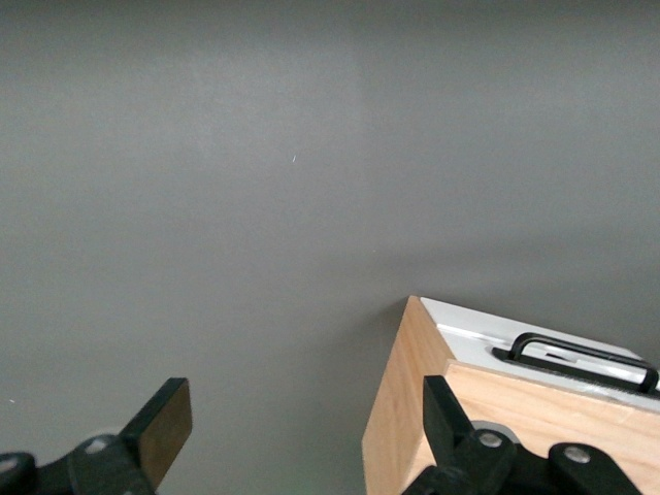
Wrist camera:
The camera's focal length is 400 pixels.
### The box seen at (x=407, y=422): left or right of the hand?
Relative to the gripper, the box seen at (x=407, y=422) is on the right.

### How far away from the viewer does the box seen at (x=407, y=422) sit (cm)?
The distance from the camera to the box seen at (x=407, y=422) is 44.7 cm.

